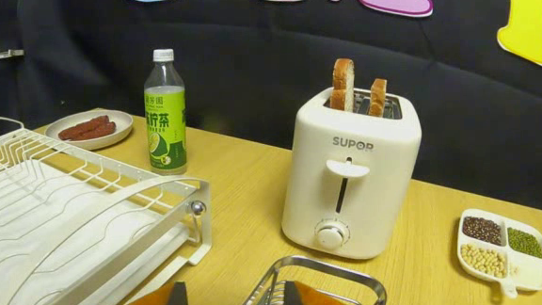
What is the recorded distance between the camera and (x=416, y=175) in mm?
607

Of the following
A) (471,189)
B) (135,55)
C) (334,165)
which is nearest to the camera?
(334,165)

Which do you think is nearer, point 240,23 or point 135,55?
point 240,23

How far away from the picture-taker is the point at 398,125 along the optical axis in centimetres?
26.3

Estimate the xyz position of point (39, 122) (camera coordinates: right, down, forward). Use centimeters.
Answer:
(-81.7, -13.3, 86.6)

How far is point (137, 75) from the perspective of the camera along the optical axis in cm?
72.2

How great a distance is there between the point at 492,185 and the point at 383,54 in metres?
0.409

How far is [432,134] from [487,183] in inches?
7.70

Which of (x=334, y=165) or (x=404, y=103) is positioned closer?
(x=334, y=165)

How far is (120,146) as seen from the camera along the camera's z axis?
0.545m

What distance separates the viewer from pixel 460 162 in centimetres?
56.5

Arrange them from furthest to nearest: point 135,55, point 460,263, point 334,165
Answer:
point 135,55 → point 460,263 → point 334,165

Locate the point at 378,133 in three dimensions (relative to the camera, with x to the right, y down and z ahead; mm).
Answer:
(92, -19, 251)

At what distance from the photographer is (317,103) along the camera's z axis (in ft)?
1.053

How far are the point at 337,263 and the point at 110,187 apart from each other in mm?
322

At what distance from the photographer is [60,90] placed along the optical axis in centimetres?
83.8

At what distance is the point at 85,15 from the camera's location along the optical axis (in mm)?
692

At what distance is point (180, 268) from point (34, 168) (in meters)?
0.349

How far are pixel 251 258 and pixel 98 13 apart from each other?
0.820 meters

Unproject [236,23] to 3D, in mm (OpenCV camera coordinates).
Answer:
(-66, -311, 590)

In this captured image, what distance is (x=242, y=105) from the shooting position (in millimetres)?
666

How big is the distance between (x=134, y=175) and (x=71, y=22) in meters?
0.782

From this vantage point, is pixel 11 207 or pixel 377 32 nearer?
pixel 11 207
